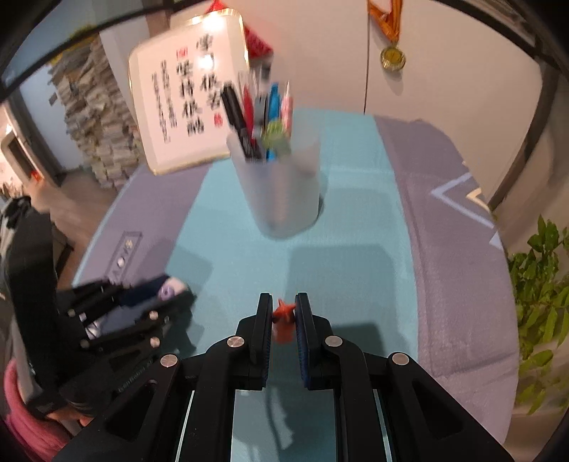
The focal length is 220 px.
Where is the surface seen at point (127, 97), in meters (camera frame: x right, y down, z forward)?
(-0.554, -0.519, 0.501)

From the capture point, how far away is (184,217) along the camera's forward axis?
0.255 meters

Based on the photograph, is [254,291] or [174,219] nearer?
[254,291]

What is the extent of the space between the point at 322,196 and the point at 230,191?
0.115 meters

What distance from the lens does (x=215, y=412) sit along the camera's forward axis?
45mm

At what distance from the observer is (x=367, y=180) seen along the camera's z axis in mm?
256

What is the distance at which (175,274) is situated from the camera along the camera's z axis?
0.211m

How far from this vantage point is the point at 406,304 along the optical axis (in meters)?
0.169

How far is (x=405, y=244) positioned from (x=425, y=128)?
1.023 ft

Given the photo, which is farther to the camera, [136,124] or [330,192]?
[136,124]

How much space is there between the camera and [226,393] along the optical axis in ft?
0.174

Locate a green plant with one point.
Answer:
(540, 281)

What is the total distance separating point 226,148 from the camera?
1.022 feet

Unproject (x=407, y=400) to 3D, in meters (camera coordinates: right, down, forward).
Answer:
(0.038, 0.047, 0.045)

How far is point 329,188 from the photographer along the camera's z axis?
9.97 inches

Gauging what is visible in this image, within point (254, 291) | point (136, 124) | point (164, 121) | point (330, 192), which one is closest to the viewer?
point (254, 291)

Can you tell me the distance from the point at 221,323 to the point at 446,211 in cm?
28.4

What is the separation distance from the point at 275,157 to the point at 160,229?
0.588 feet
